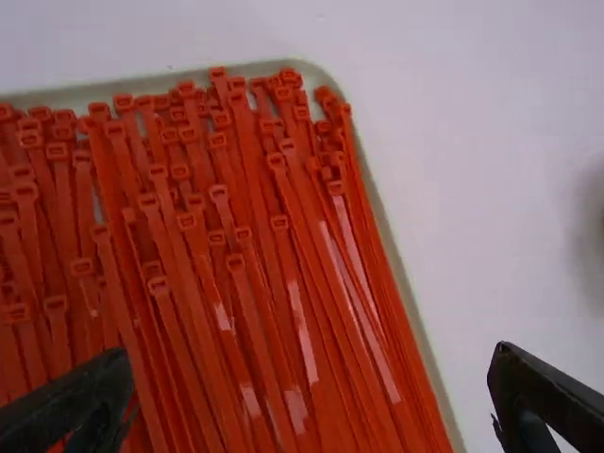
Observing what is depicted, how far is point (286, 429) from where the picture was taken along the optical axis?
18.1 cm

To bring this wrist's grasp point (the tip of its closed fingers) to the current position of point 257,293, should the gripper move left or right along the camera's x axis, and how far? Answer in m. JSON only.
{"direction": "left", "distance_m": 0.027}

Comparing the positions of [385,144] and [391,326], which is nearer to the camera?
[391,326]

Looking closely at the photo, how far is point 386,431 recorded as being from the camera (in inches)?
7.71

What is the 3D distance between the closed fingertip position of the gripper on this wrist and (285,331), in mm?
97

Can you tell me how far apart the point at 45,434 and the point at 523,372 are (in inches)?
3.73

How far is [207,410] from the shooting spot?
0.173 metres

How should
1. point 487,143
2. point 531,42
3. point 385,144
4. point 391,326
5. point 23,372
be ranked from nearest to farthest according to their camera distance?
point 23,372 < point 391,326 < point 385,144 < point 487,143 < point 531,42

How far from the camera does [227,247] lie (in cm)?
19.0

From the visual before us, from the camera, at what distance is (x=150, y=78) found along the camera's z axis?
7.55 inches

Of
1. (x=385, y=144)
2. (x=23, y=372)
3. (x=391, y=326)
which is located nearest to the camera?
(x=23, y=372)

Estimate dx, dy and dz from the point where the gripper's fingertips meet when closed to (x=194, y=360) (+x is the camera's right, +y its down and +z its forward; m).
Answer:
(-0.055, 0.027, 0.080)

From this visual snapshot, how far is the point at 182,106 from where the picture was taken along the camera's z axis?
19.9cm

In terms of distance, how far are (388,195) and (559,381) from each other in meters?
0.171

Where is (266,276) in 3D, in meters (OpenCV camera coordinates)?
(-0.023, 0.024, 0.191)

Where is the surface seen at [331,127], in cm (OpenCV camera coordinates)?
(1.3, -6.1, 22.1)

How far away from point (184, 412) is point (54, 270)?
0.088 m

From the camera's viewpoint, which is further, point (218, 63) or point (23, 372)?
point (218, 63)

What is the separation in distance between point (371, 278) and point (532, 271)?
0.427 feet

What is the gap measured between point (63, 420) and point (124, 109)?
0.158m

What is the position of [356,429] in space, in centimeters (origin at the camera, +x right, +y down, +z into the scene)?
(2.4, 10.5, 19.2)

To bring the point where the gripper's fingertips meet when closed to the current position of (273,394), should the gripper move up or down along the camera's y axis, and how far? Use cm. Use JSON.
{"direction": "down", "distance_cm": 4.7}

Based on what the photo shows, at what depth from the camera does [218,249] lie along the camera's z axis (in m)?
0.187

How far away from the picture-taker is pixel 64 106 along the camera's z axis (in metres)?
0.182

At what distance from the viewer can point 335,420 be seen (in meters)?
0.189

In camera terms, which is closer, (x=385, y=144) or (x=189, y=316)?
(x=189, y=316)

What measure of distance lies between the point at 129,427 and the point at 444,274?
19.1 cm
